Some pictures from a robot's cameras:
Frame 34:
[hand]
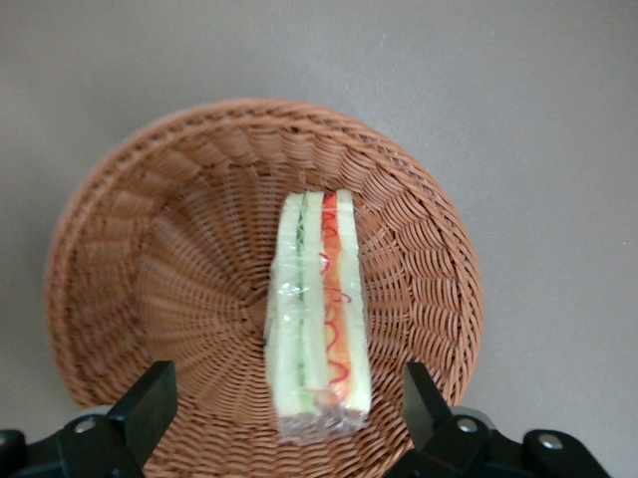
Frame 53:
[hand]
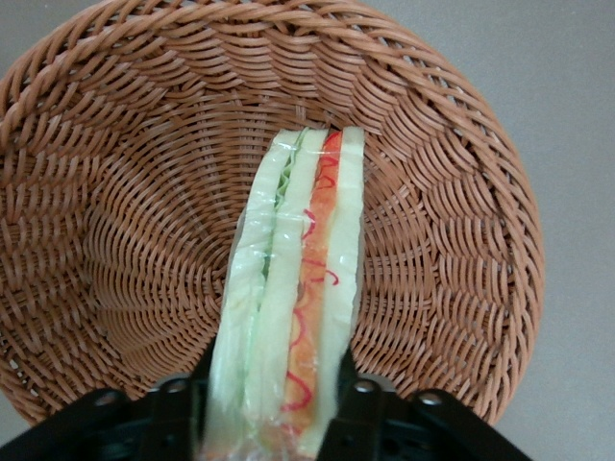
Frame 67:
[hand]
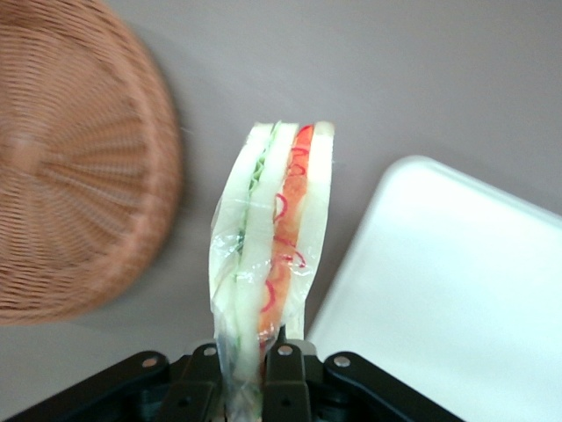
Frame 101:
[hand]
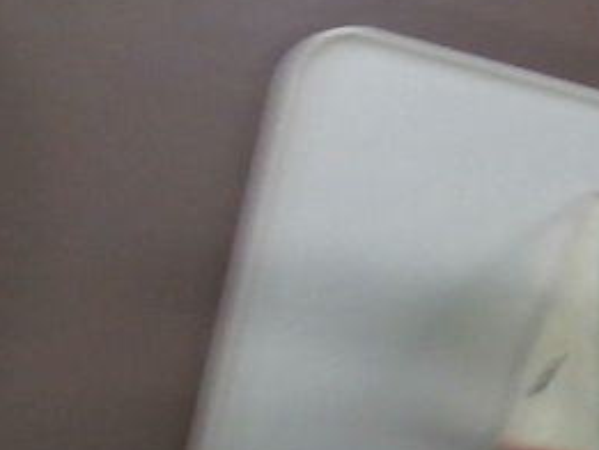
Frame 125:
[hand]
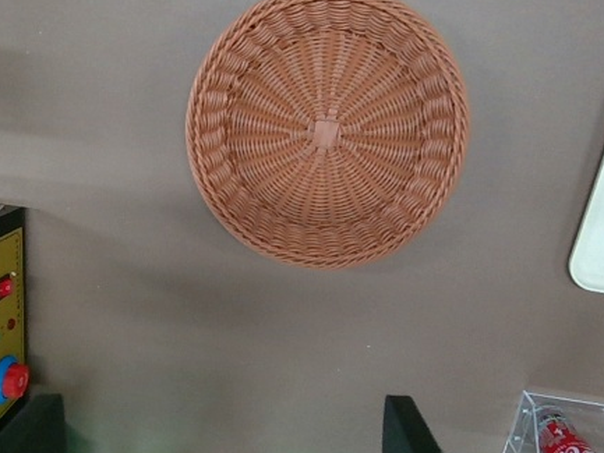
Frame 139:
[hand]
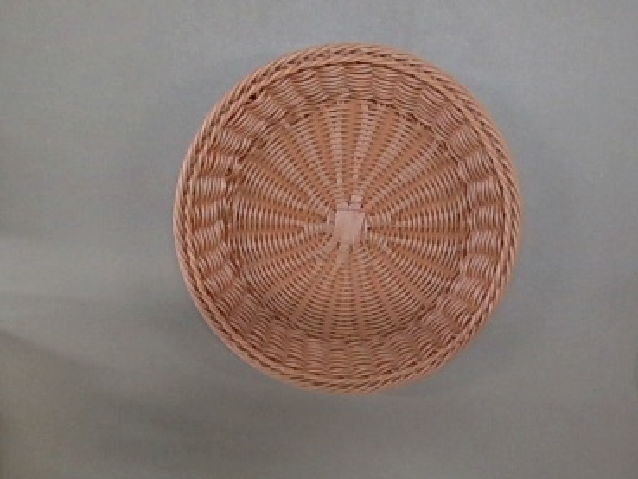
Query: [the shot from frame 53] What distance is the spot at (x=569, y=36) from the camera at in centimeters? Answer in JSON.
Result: {"value_cm": 19.3}
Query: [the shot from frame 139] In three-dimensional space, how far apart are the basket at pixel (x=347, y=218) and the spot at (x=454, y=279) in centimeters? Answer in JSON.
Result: {"value_cm": 11.1}
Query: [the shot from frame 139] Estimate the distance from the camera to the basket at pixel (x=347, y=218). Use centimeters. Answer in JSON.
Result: {"value_cm": 61.5}
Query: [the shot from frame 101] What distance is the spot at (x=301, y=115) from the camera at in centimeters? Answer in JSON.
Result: {"value_cm": 42.8}
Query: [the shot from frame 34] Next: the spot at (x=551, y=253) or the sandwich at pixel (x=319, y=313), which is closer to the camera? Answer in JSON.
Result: {"value": "sandwich at pixel (x=319, y=313)"}
